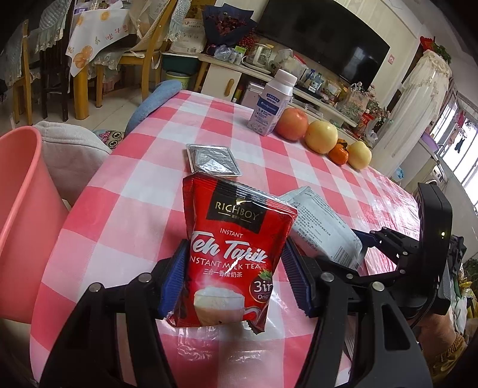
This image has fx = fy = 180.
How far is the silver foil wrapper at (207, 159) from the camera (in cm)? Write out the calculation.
Real size ≈ 6.2 cm
Opposite edges: (188, 158), (236, 162)
Apparent size = √((236 - 188)² + (162 - 158)²) = 48 px
Distance from the camera = focal length × real size / apparent size = 180 × 6.2 / 48 = 23.2 cm
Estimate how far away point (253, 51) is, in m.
1.039
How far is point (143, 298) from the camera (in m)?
0.058
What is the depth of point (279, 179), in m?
0.266
